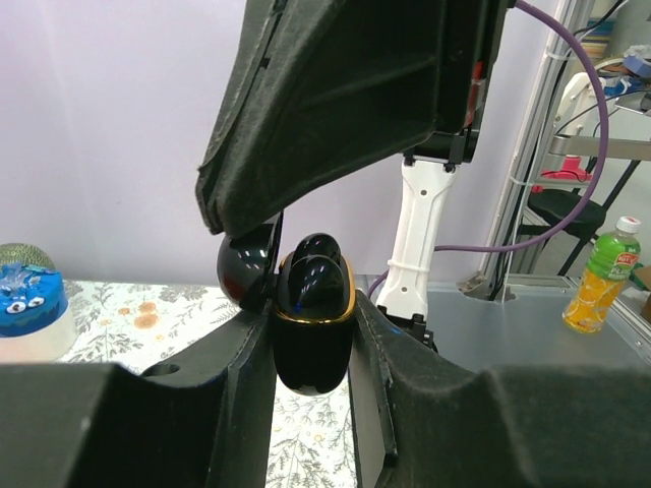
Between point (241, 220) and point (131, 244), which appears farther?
point (131, 244)

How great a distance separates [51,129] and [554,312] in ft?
3.258

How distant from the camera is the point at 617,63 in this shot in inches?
106.94

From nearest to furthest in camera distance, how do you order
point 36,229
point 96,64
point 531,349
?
1. point 96,64
2. point 531,349
3. point 36,229

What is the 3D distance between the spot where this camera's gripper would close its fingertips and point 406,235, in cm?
35.2

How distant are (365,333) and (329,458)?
1.500 feet

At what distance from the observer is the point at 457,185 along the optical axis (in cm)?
75.0

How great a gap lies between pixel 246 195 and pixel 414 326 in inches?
17.06

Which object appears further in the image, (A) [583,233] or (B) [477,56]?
(A) [583,233]

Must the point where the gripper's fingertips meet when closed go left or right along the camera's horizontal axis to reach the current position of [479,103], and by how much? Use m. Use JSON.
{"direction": "right", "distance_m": 0.055}

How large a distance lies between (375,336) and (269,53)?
7.3 centimetres

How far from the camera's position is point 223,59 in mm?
634

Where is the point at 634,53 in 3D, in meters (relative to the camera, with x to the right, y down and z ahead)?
(2.151, -1.320, 2.682)

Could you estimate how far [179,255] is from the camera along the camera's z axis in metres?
0.811

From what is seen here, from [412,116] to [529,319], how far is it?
2.458 feet

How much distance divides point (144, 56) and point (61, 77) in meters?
0.148

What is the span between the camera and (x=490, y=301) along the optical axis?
0.804m

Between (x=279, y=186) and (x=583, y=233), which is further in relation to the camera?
(x=583, y=233)

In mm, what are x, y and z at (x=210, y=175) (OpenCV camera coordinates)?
(-26, -17, 95)

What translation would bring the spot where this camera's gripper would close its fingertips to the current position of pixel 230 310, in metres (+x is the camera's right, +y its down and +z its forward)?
(-0.158, 0.097, 0.582)

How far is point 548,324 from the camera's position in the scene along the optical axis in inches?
29.31

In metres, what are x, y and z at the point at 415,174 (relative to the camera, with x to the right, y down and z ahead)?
(0.114, -0.085, 0.462)

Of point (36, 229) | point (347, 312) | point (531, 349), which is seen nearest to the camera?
point (347, 312)

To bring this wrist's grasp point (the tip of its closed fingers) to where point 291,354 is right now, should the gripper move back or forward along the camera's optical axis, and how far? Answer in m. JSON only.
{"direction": "back", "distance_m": 0.029}

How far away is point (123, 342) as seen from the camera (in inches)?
25.41

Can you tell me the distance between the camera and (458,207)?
77.1 centimetres

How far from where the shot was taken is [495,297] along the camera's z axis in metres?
0.809
